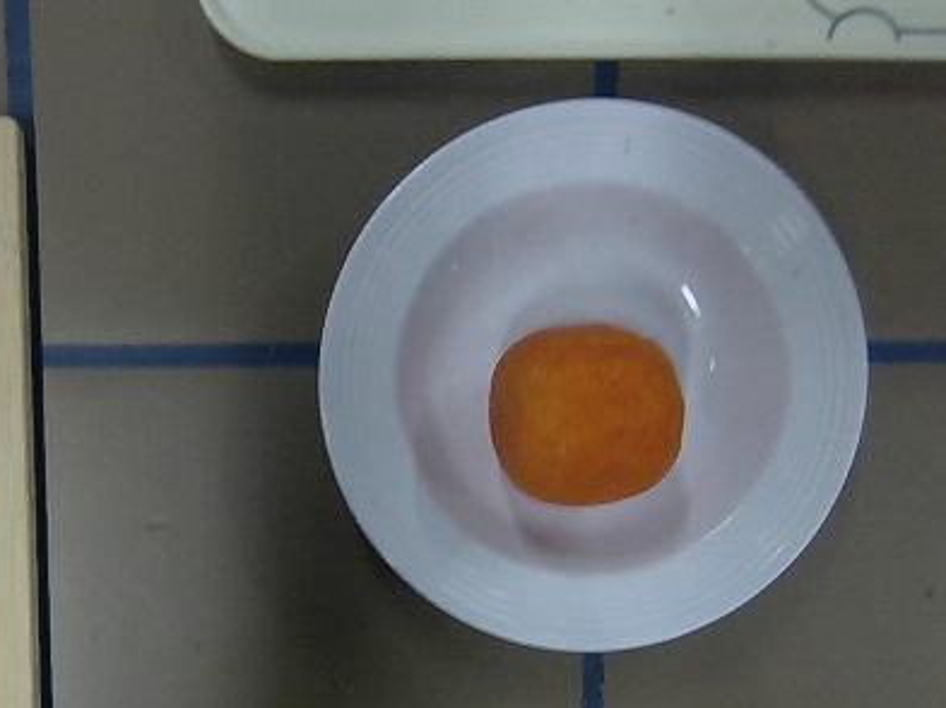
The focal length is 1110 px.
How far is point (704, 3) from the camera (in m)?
0.463
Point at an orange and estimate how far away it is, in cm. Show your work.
Pixel: (586, 393)
Opposite edges: (489, 414), (682, 414)
Size in the image = 682 - 489 = 193 px
Physical size ~ 7.2 cm
Depth = focal length * physical size / size in the image = 1110 * 7.2 / 193 = 41.4 cm
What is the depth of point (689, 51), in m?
0.460
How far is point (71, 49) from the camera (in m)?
0.450
